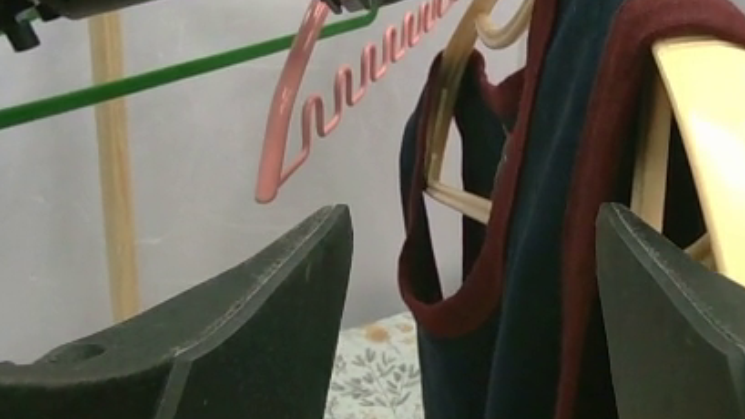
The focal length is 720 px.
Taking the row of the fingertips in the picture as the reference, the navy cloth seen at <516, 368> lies below it.
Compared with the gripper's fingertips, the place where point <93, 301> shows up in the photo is lower.
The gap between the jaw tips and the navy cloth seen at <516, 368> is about 8.6cm.
